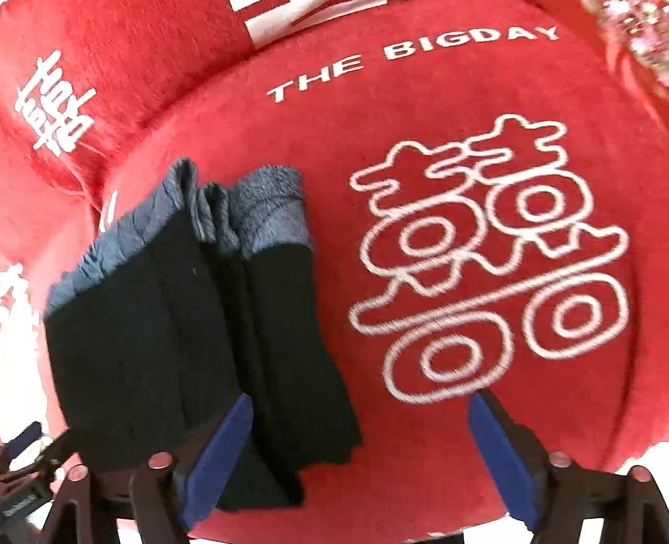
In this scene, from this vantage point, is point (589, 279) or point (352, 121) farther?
point (352, 121)

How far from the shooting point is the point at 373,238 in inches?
8.16

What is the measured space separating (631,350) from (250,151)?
1.108 feet

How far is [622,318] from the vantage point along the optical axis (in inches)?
5.70

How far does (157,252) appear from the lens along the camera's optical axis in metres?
0.158

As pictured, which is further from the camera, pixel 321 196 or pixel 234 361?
pixel 321 196

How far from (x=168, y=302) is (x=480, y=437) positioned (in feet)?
0.513

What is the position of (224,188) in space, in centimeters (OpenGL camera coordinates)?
(-6.6, 5.0, -18.1)

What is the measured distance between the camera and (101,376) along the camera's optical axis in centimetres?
17.5

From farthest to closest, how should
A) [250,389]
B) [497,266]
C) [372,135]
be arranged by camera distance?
[372,135] → [497,266] → [250,389]

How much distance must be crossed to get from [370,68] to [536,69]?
15.2cm

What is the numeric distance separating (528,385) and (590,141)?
0.187m

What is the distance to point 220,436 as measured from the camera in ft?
0.275

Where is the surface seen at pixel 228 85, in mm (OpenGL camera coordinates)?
(-126, 220, -318)

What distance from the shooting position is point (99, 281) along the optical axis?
0.629 feet

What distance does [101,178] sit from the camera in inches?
15.19

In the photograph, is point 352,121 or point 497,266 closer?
point 497,266

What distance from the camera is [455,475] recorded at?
0.550 ft

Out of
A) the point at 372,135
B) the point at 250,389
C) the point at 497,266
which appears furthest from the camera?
the point at 372,135

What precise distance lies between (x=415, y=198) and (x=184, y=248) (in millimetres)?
143

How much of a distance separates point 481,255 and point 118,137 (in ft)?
1.477

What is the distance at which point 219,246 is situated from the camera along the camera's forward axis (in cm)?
16.1

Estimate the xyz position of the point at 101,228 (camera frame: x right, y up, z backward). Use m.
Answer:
(-0.349, 0.075, -0.388)
